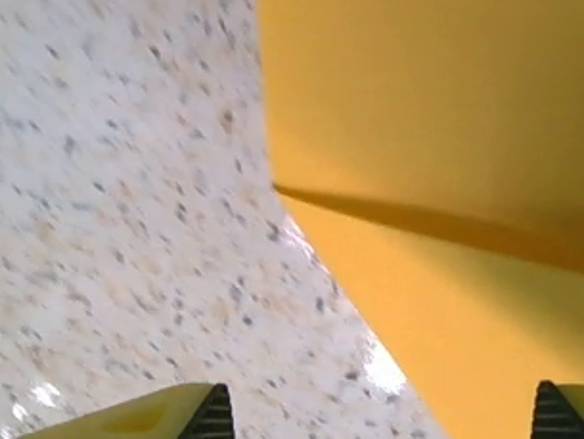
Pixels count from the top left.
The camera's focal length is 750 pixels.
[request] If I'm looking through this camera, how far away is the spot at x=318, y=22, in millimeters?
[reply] 137 mm.
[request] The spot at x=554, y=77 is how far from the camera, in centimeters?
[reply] 11.4 cm.
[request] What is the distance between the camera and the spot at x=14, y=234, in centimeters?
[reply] 20.1 cm.
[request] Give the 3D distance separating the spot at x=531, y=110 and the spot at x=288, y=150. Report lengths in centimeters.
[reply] 5.1 cm.
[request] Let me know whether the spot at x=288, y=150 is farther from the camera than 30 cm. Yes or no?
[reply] No.
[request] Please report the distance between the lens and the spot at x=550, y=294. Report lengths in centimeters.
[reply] 12.2 cm.
